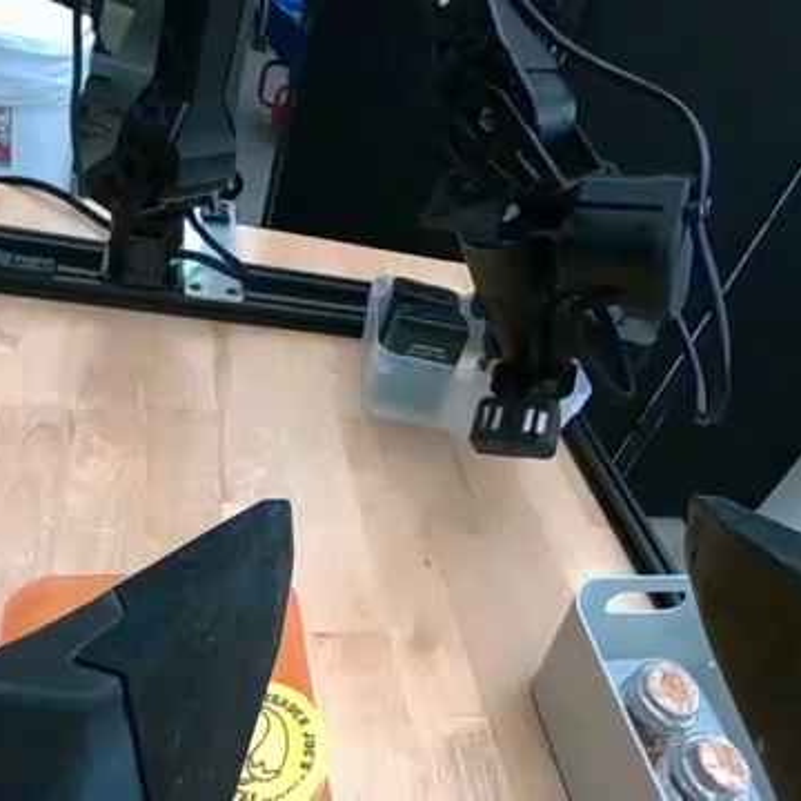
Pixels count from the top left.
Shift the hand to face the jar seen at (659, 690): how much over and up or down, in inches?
right 4.6 in, down 8.7 in
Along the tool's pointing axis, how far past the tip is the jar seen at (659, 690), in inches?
8.3 in
